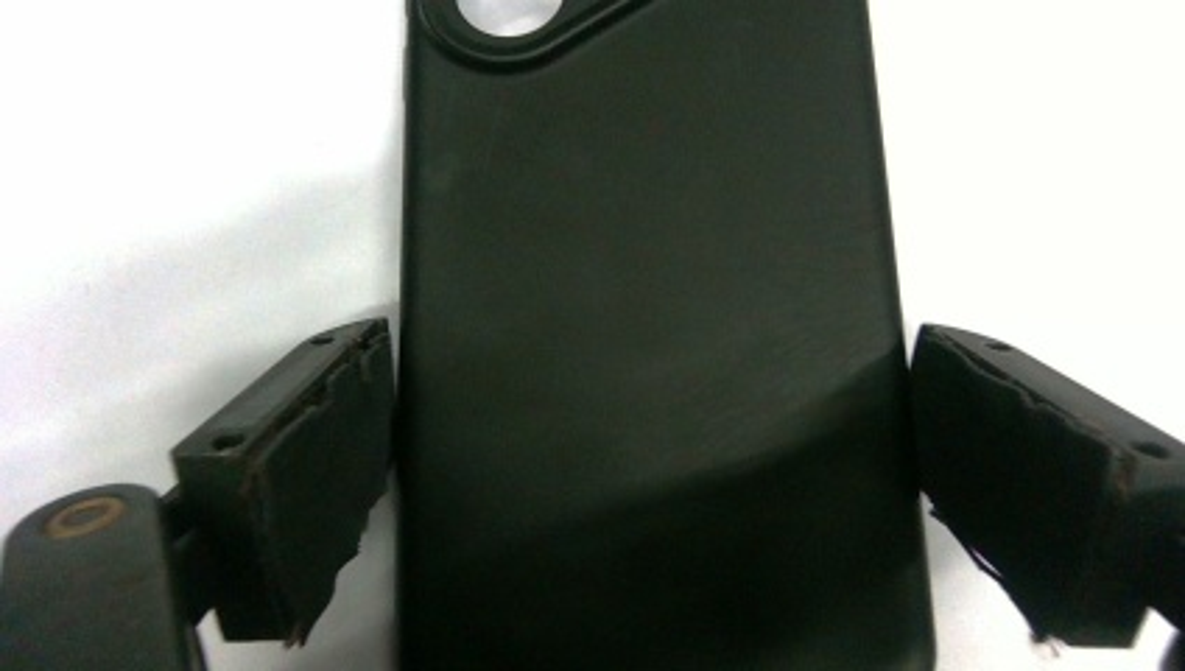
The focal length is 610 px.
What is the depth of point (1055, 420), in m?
0.067
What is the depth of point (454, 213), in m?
0.098
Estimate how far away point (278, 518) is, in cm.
6.5
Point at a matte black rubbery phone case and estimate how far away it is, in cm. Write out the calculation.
Position in the image: (660, 521)
Edges: (403, 335), (901, 335)
Size in the image = 901 − 403 = 498 px
True size ≈ 7.6 cm
Depth = focal length × true size ÷ size in the image = 610 × 7.6 ÷ 498 = 9.3 cm
